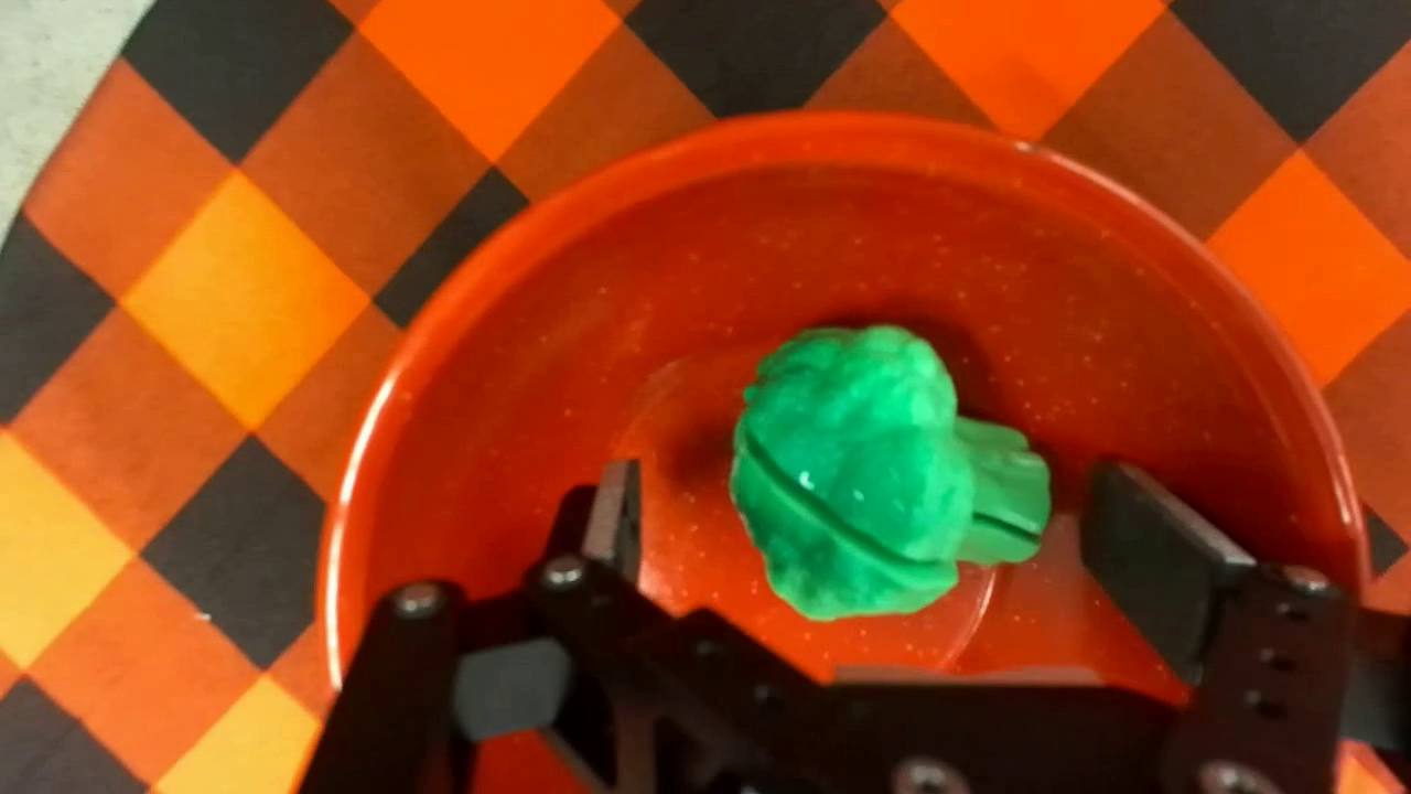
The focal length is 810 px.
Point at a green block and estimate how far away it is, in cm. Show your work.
Pixel: (859, 475)
Edge pixels: (817, 328), (942, 596)
Size in pixels = √((942 − 817)² + (596 − 328)²) = 296 px
True size ≈ 5.1 cm
Depth = focal length × true size / size in pixels = 810 × 5.1 / 296 = 14.0 cm
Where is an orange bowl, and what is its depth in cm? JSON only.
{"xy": [684, 232], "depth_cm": 14.0}
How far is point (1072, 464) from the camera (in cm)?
16.2
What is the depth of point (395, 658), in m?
0.096
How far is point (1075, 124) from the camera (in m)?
0.172
